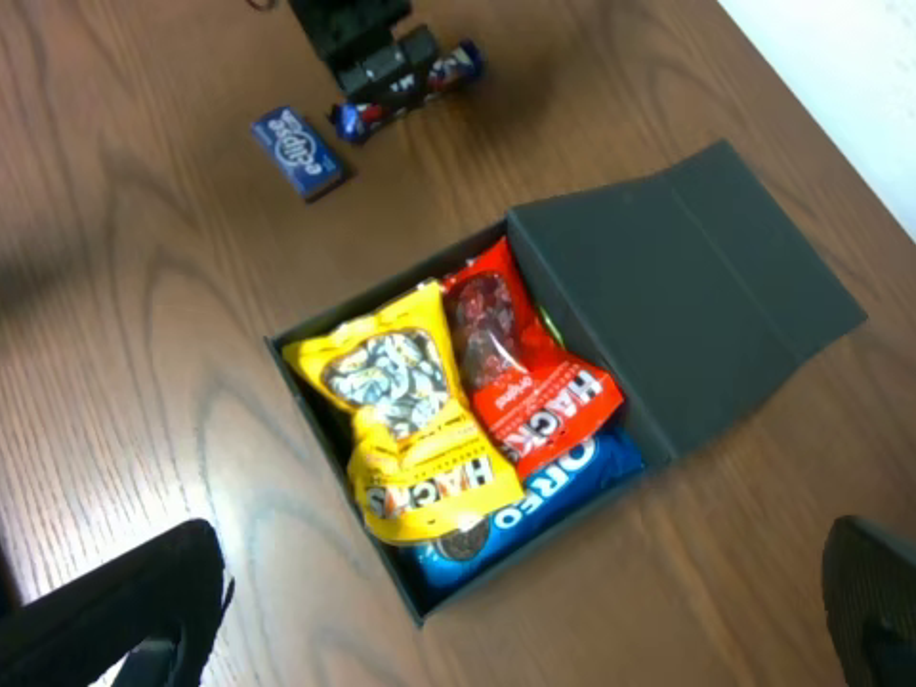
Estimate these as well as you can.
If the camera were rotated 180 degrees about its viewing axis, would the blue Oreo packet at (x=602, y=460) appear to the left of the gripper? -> yes
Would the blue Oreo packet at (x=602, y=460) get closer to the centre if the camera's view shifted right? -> yes
